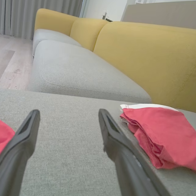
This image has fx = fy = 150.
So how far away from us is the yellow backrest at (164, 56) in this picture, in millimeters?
The camera is 829 millimeters from the yellow backrest at (164, 56).
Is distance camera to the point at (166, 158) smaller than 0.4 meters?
yes
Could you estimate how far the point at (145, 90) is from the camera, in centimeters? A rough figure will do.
That's 89 centimeters.
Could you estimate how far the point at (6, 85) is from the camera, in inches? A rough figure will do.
Close to 41 inches.
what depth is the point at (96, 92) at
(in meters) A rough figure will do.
Around 0.62 meters.
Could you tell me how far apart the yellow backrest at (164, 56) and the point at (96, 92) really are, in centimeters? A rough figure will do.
Close to 44 centimeters.
